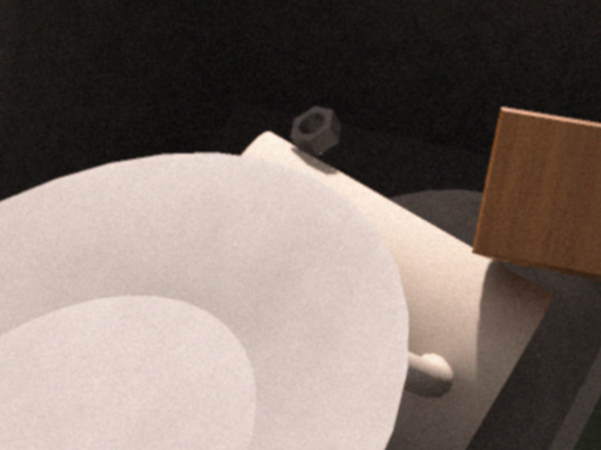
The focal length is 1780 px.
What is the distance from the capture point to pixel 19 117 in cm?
65.4

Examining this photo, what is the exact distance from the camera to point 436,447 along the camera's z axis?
51.1cm

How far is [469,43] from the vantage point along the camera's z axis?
673 millimetres

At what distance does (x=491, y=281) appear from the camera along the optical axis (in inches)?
20.42

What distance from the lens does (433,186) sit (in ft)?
2.356

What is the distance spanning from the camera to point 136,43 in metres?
0.707

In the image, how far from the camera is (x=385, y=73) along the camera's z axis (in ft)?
2.339

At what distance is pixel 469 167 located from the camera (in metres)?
0.720

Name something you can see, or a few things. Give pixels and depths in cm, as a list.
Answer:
- plate (58, 439): 47.2 cm
- block (567, 196): 49.2 cm
- nut (317, 131): 53.3 cm
